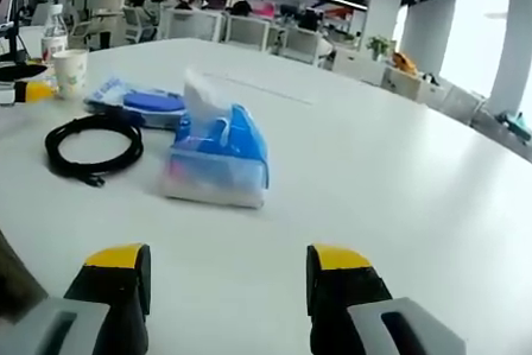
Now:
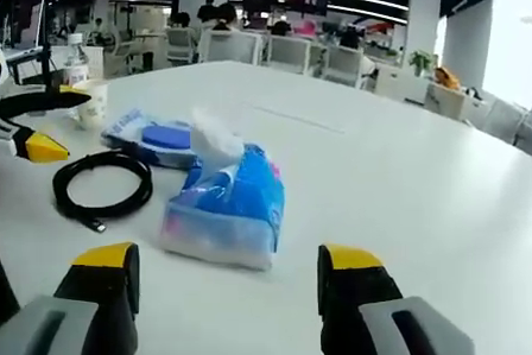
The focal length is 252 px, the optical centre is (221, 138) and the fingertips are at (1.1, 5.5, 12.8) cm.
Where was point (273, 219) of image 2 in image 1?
[265, 159]
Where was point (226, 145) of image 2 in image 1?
[216, 100]
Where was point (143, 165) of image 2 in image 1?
[131, 127]
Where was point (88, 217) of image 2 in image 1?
[84, 174]
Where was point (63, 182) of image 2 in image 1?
[54, 144]
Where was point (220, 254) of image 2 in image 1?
[217, 195]
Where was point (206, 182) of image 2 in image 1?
[201, 131]
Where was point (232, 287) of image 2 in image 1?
[231, 224]
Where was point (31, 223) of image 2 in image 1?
[25, 184]
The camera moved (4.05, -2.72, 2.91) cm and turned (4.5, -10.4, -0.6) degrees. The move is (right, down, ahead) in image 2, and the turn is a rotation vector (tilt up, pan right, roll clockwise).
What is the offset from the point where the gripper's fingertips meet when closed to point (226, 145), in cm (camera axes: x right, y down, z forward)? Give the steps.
In image 1: (216, 100)
Lens distortion: small
With the camera's turn undone = (216, 100) rotated by (-4.5, 10.4, 0.6) degrees = (262, 120)
Shift in x = 262 - 226 = 36 px
Pixels from centre = 262 - 221 = 41 px
Depth = (focal length * move right - pixels from centre * move ahead) / shift = (252 * 4.05 - 41 * 2.91) / 36 = (1020.6 - 119.31) / 36 = 901.29 / 36 = 25.0 cm
Right of the camera = (x - centre x) * depth / focal length = (226 - 221) * 25.0 / 252 = 0.5 cm
Down from the camera = (y - centre y) * depth / focal length = (145 - 138) * 25.0 / 252 = 0.7 cm
From the fingertips = (right, down, depth) - fingertips = (0.5, 0.7, 25.0) - (1.1, 5.5, 12.8) = (-0.6, -4.8, 12.2) cm
Would closing now pinch that exact spot? no
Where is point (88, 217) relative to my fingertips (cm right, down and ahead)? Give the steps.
In image 1: (84, 174)
Lens distortion: too large to triangulate
Depth ≈ 23.0 cm
Right of the camera ≈ -14.0 cm
Down from the camera ≈ 8.5 cm
From the fingertips = (right, down, depth) - fingertips = (-14.0, 8.5, 23.0) - (1.1, 5.5, 12.8) = (-15.1, 3.0, 10.2) cm
Would closing now pinch that exact spot? no
